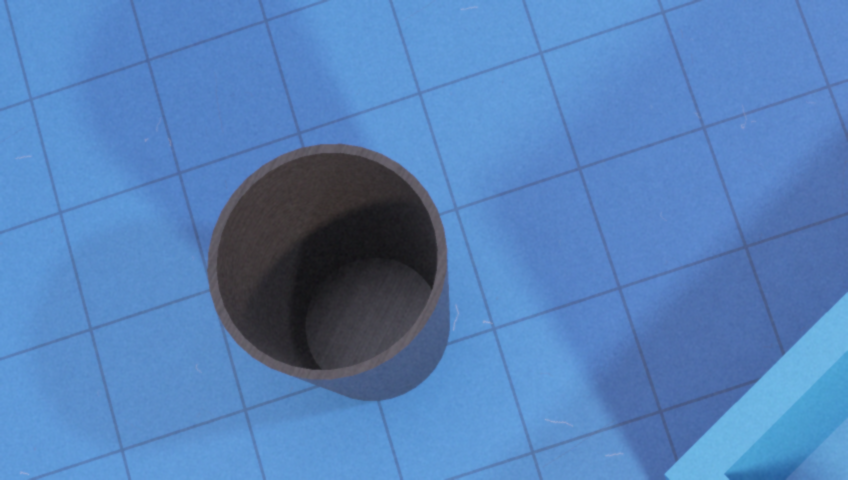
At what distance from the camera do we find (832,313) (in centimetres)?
67.4

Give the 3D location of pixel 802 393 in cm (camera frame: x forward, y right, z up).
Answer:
(66.9, 10.8, -4.4)

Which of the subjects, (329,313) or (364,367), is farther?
(329,313)

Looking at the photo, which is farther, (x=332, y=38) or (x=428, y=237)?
(x=332, y=38)

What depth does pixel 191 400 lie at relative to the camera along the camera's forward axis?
2.692 ft

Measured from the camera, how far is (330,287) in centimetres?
82.0

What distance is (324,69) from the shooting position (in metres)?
0.846

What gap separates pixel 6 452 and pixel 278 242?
0.433 feet

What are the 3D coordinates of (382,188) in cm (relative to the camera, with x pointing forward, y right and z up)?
(75.8, -1.3, 1.7)

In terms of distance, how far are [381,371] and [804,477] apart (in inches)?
5.96

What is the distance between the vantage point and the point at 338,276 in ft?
2.691

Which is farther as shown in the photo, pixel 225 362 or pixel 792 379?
pixel 225 362

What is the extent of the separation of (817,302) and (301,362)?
0.578 feet

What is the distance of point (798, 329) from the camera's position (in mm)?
796

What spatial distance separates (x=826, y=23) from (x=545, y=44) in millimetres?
99

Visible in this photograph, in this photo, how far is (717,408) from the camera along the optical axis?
79.3 cm

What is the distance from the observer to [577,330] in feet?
2.647
